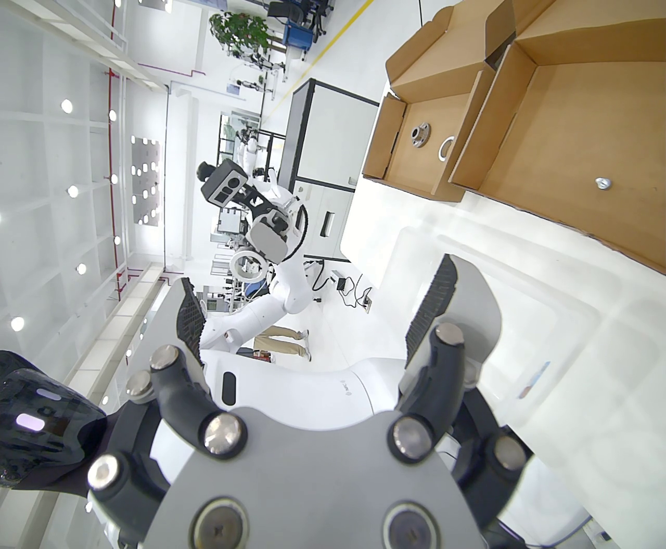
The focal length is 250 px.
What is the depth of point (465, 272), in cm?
8.6
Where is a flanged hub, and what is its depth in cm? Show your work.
Location: (419, 134)
Edges: (414, 146), (426, 123)
Span in pixels = sqrt((426 - 414)^2 + (146 - 123)^2) = 26 px
Actual span: about 5.7 cm
Depth = focal length * actual span / span in pixels = 250 * 5.7 / 26 = 54.8 cm
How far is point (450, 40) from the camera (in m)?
0.52
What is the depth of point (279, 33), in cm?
416.6
